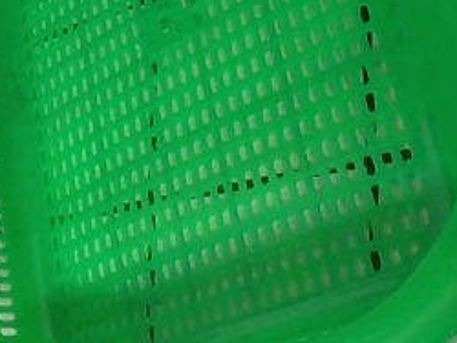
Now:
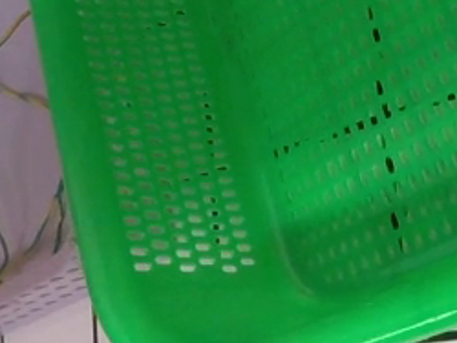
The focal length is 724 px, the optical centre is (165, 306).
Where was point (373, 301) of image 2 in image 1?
out of view
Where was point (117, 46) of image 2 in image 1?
out of view
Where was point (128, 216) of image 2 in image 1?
out of view
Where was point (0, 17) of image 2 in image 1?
out of view
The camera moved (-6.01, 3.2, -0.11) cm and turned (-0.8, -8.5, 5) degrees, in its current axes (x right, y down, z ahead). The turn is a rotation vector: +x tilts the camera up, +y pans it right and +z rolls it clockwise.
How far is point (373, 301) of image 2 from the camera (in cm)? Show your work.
Same point in image 1: out of view, so can't triangulate
Depth by eye ≈ 21.7 cm
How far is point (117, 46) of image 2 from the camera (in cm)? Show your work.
Same point in image 1: out of view, so can't triangulate
Depth by eye ≈ 34.6 cm
